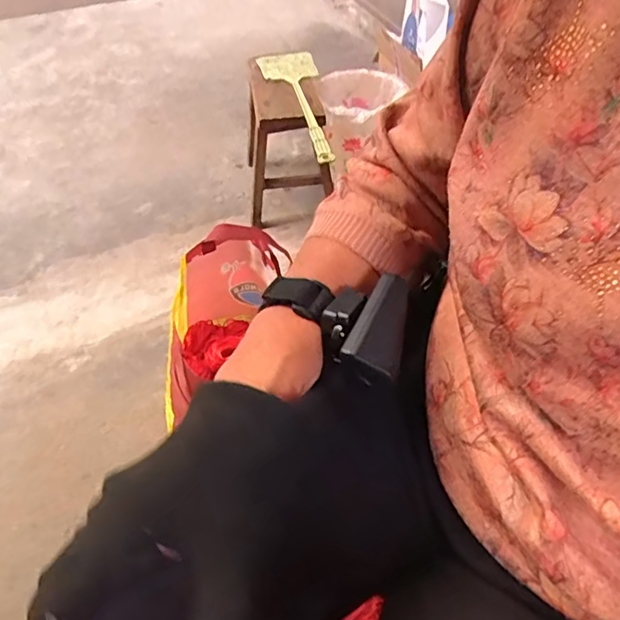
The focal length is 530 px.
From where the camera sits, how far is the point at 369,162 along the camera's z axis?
37.7cm

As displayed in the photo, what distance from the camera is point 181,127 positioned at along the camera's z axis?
5.022 feet

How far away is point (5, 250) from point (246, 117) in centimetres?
73.4

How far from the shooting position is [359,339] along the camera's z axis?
0.295 metres

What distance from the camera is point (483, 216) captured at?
258mm

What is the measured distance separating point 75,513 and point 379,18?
193.1 centimetres

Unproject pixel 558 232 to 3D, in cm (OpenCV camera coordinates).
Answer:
(10.6, -3.3, 22.7)

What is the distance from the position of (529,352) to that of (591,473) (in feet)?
0.203

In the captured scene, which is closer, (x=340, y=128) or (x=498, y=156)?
(x=498, y=156)

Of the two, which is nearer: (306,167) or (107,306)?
(107,306)

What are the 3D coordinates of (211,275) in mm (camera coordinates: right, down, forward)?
(-162, -57, 882)

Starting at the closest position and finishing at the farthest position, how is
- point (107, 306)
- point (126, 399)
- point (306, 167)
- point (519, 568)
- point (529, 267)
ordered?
point (529, 267), point (519, 568), point (126, 399), point (107, 306), point (306, 167)

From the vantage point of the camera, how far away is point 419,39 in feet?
4.009

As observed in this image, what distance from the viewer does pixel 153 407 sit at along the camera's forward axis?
0.944 metres

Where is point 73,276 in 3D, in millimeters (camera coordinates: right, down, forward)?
(-537, -76, 1215)

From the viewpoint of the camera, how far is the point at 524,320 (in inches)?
9.58

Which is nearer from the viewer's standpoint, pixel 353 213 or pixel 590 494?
pixel 590 494

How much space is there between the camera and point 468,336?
1.027 ft

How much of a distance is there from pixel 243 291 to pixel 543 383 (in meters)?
0.681

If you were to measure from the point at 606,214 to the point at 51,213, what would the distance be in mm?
1456

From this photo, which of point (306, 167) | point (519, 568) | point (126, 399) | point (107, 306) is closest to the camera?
point (519, 568)

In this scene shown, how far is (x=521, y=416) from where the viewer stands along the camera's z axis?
267 millimetres

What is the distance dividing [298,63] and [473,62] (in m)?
1.020
